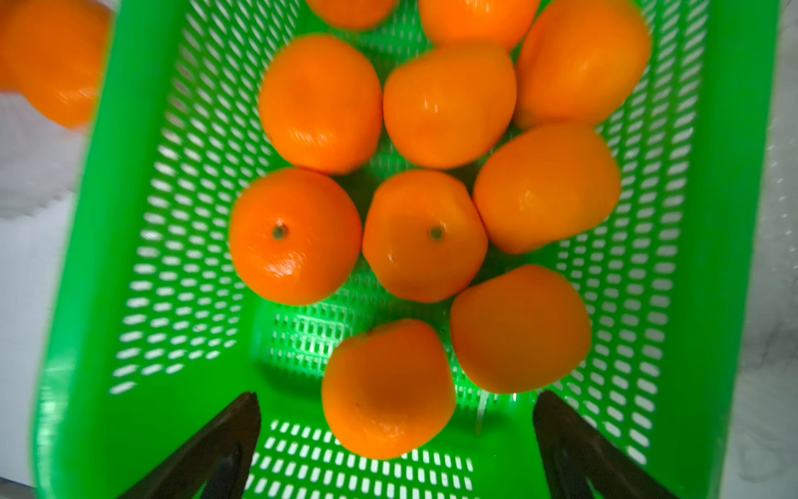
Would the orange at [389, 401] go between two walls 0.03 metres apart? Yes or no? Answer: no
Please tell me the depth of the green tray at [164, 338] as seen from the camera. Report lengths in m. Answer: 0.142 metres
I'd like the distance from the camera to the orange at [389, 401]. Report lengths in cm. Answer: 13.7 centimetres
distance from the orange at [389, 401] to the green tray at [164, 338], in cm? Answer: 11.8 centimetres
